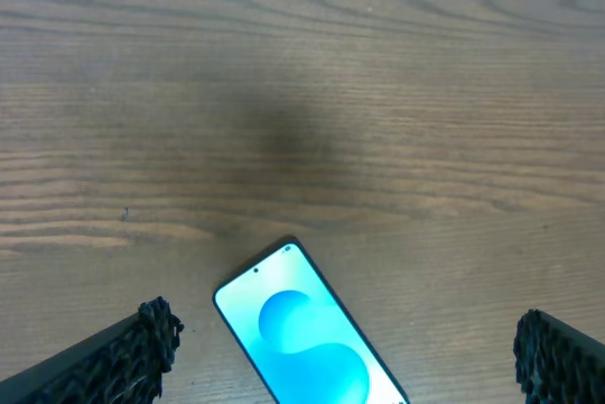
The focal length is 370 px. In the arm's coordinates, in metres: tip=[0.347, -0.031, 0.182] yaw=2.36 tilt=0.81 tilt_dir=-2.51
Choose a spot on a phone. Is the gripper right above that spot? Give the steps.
Phone: at (307, 343)
Spot straight below the gripper: (304, 330)
Offset right in the picture ~ 0.003 m
Offset up in the picture ~ -0.010 m
Picture right, in the arm's axes = (cos(yaw), sin(yaw)) = (cos(2.36), sin(2.36)) = (-0.710, 0.704)
Picture up, in the arm's axes = (-sin(yaw), cos(yaw)) = (-0.704, -0.710)
Move = offset right * picture right + offset up * picture up = 0.003 * (-0.710, 0.704) + (-0.010) * (-0.704, -0.710) = (0.005, 0.009) m
New position = tip + move = (0.347, -0.031) + (0.005, 0.009) = (0.352, -0.022) m
Distance to move = sqrt(0.005**2 + 0.009**2) = 0.010 m
Lined up (within 0.02 m)? 0.010 < 0.02, so yes
